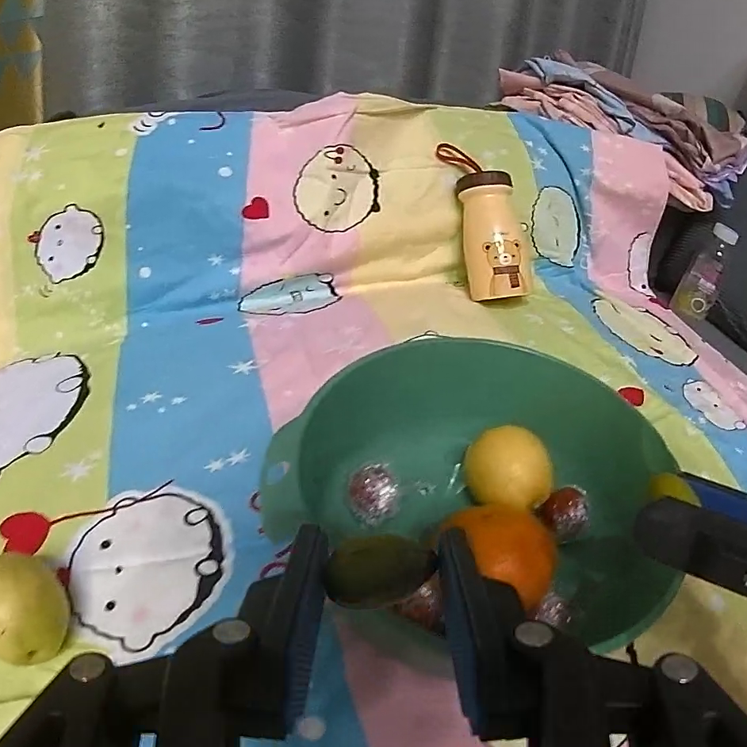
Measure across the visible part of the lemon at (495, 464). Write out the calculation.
Physical span ≈ 5.3 cm
Opposite edges: (465, 460), (552, 472)
Span in pixels = √((552 − 465)² + (472 − 460)²) = 88 px
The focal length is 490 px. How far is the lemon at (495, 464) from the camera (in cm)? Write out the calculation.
Distance from the camera = focal length × physical span / span in pixels = 490 × 5.3 / 88 = 29.5 cm
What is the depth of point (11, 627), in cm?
16.1
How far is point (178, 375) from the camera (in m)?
0.369
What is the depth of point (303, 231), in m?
0.448
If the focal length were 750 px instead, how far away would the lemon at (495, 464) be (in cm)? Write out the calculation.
Distance from the camera = focal length × physical span / span in pixels = 750 × 5.3 / 88 = 45.2 cm
